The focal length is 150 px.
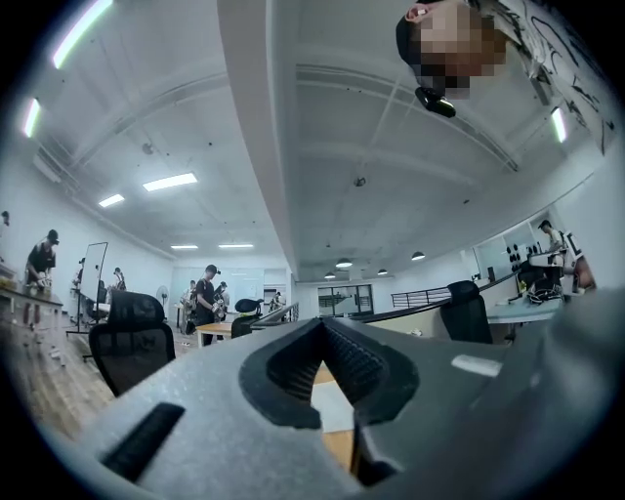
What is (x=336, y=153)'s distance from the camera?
2.49 metres

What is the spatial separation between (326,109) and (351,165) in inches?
48.14

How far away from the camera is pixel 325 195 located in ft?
11.74

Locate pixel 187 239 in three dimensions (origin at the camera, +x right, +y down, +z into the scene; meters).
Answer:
(-5.479, -0.306, 5.052)

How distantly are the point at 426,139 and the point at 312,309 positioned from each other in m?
7.45

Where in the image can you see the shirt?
[329,405]

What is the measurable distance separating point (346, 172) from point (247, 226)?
12.371ft

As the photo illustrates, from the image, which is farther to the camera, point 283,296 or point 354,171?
point 283,296

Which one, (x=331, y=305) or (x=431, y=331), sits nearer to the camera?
(x=431, y=331)

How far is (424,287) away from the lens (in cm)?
572.2

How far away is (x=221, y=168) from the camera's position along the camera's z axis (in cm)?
257.3

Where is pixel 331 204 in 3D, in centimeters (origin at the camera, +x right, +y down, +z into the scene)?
(37.9, -115.8, 391.5)

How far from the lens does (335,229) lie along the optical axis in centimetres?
511.7

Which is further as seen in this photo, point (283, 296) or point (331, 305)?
point (331, 305)

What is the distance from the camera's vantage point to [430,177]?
2.91 metres

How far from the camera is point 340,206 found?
157.91 inches

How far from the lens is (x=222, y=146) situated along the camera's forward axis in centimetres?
212.2

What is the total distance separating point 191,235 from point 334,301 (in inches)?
285.73
